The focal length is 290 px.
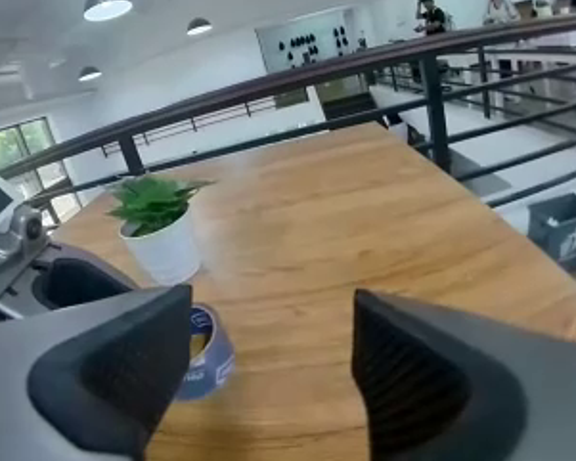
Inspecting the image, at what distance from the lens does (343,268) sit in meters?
0.374

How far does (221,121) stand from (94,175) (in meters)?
3.392

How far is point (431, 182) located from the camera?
490mm

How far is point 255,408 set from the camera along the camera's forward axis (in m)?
0.247

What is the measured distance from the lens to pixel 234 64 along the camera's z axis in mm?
5362

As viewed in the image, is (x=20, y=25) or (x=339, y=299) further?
(x=20, y=25)

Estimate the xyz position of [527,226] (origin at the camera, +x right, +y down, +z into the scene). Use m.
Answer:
(1.062, 0.040, 1.117)

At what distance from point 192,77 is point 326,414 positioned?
656.0 centimetres

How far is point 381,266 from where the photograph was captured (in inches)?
14.12

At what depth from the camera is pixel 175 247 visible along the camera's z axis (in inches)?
15.21

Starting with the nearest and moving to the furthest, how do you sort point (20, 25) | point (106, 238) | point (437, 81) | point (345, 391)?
point (345, 391)
point (106, 238)
point (437, 81)
point (20, 25)

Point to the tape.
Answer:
(201,352)

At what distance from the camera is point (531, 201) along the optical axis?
46.51 inches

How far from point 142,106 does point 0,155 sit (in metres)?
3.540

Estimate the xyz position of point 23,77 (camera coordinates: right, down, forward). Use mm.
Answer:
(-5057, -2582, 3700)

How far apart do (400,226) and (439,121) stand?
0.828 metres

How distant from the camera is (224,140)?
5.725 meters

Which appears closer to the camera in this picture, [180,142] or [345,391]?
[345,391]
